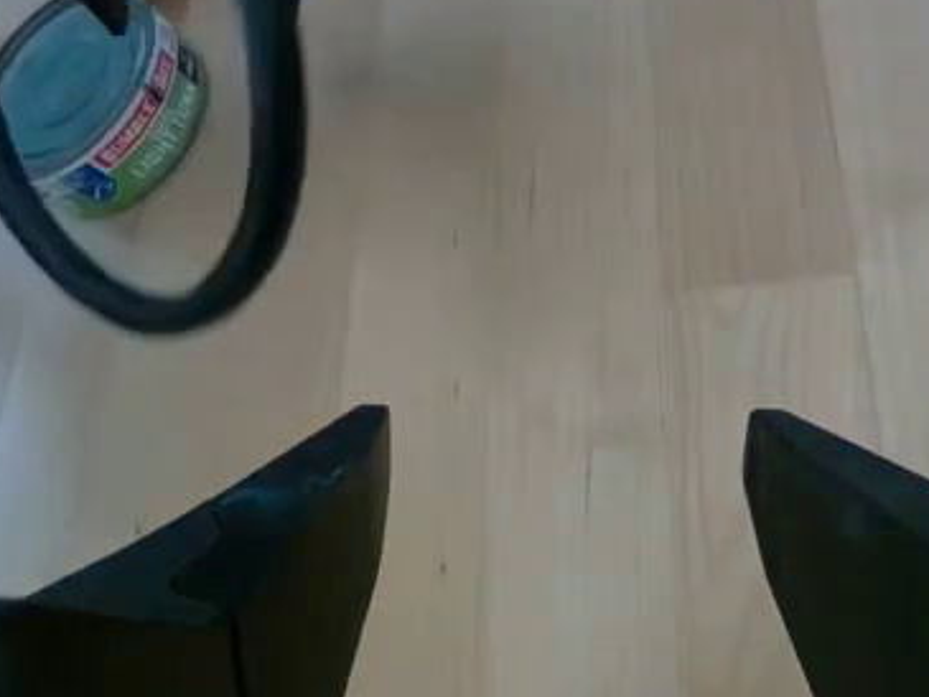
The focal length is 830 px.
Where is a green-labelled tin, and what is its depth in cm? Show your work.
Pixel: (105, 95)
Opposite edges: (25, 168), (169, 24)
Size in pixels = √((169 - 25)² + (168 - 24)²) = 204 px
Physical size ≈ 7.2 cm
Depth = focal length · physical size / size in pixels = 830 · 7.2 / 204 = 29.3 cm
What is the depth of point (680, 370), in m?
0.20
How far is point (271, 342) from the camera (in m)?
0.26
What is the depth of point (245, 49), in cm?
30.3
